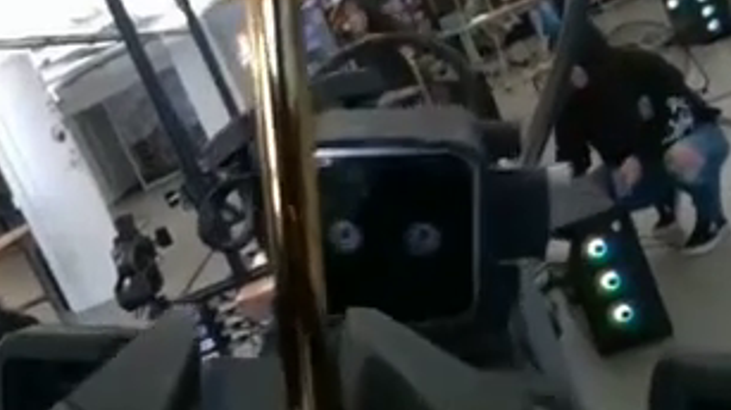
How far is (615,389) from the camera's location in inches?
102.06

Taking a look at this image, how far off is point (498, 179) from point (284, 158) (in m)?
0.10

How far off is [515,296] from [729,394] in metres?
0.05

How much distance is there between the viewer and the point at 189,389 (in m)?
0.09

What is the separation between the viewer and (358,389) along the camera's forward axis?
0.10 meters

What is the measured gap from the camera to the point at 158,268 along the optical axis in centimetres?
211.4

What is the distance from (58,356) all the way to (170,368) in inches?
4.50

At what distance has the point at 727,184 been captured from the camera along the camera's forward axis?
3.79 meters

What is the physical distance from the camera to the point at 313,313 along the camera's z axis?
9.8cm

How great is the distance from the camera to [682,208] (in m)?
3.47

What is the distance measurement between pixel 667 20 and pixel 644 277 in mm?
4152

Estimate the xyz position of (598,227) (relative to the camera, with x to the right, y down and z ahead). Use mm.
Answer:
(736, 74, 2717)

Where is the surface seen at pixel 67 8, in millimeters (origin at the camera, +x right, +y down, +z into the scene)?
(-1925, -1281, 4736)

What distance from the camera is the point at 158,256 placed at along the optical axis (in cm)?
216.1

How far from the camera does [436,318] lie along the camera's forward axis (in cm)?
18.8

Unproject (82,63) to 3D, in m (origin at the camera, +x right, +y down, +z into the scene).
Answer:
(-1.855, -0.934, 4.811)

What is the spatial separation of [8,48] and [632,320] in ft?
12.63
